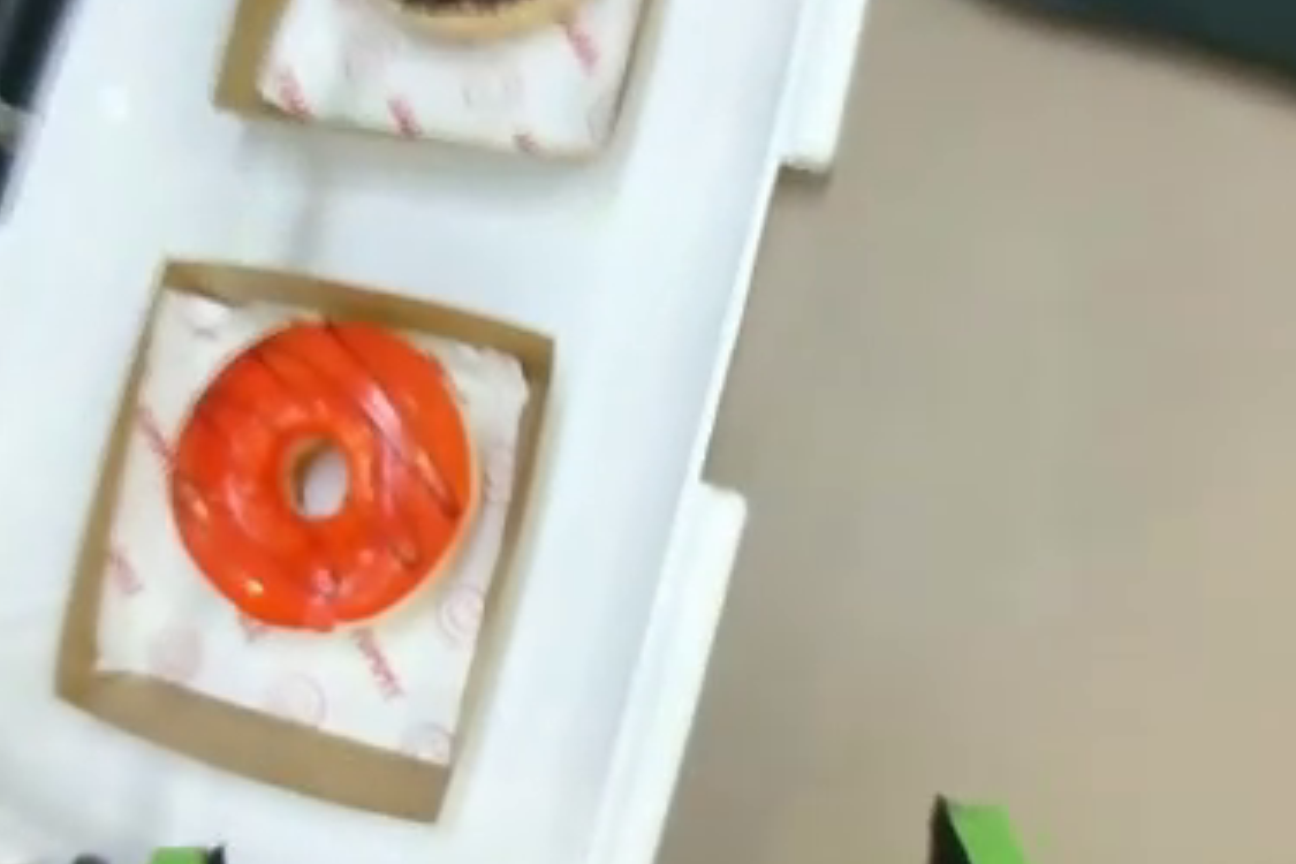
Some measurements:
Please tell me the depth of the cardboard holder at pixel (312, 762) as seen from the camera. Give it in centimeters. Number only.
36.7
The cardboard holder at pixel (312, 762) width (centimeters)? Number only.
13.4
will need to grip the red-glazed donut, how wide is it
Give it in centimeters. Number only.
9.2
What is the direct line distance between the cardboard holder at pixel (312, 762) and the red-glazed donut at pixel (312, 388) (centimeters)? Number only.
11.1
